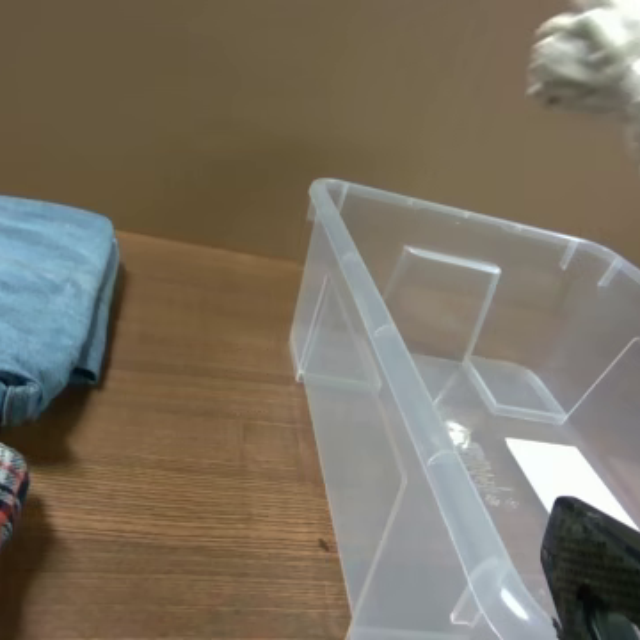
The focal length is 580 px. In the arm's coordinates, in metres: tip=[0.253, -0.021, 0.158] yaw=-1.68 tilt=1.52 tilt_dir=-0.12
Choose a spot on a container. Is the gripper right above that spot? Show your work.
Container: at (406, 413)
Spot straight below the gripper: below the image
Error right in the image ≈ 0.067 m
Error up in the image ≈ 0.110 m
Image right, in the arm's axes = (cos(yaw), sin(yaw)) = (cos(-1.68), sin(-1.68)) = (-0.109, -0.994)
Image up, in the arm's axes = (-sin(yaw), cos(yaw)) = (0.994, -0.109)
Move = error right × image right + error up × image up = 0.067 × (-0.109, -0.994) + 0.110 × (0.994, -0.109) = (0.102, -0.079) m
New position = tip + move = (0.253, -0.021) + (0.102, -0.079) = (0.355, -0.100) m
Distance to move = √(0.102² + (-0.079)²) = 0.129 m
Lined up (within 0.02 m)? 0.129 ≥ 0.02, so no
